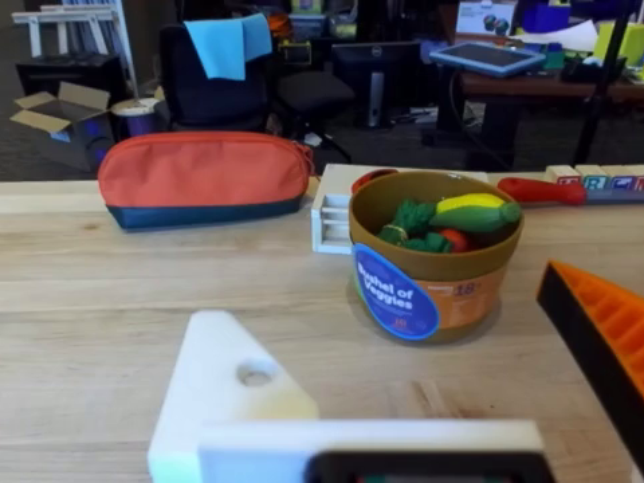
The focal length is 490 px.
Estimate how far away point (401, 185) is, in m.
0.46
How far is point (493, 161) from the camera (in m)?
1.64
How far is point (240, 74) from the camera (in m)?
1.91
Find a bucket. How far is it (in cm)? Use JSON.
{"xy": [427, 289], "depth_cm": 35.8}
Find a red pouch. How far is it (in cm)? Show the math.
Pixel: (207, 175)
Opposite edges: (100, 186), (313, 165)
Size in the image = √((313 - 100)² + (186 - 165)²) = 214 px
Actual size ≈ 24.2 cm
Depth = focal length · actual size / size in the image = 490 · 24.2 / 214 = 55.4 cm
